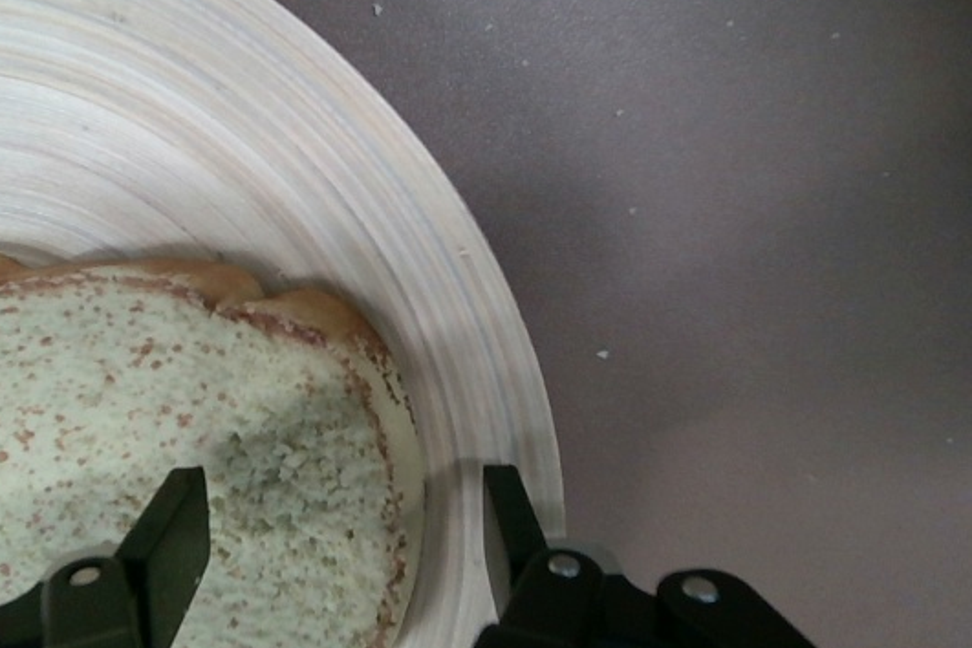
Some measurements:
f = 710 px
For a straight-on approach to the bread at column 26, row 401, shift the end effector 72 millimeters to the left and 23 millimeters up.
The gripper's vertical error to the plate at column 39, row 81, expressed in its own frame, is 95 millimeters up.
To line the gripper up with the plate at column 39, row 81, it needs to move 68 millimeters to the left.
